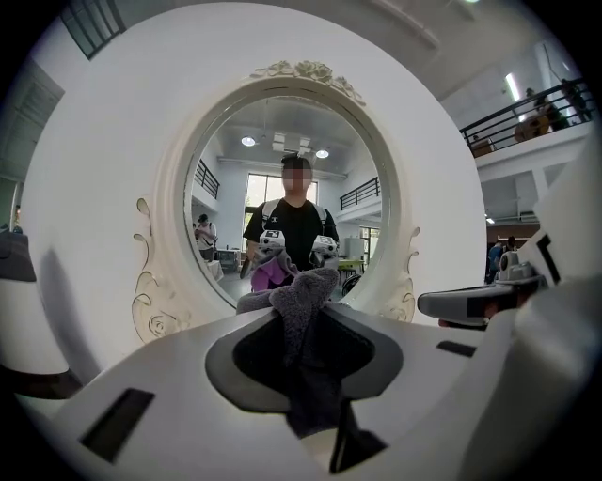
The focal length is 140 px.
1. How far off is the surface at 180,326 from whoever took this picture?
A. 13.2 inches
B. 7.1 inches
B
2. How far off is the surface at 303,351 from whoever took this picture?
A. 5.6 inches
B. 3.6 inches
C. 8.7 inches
B
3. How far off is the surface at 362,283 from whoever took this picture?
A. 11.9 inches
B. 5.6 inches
A
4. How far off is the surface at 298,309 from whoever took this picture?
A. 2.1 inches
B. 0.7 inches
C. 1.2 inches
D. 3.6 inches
D
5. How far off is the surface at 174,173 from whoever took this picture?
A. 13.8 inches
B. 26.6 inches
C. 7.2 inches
C
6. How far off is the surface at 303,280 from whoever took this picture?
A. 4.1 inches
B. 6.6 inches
A
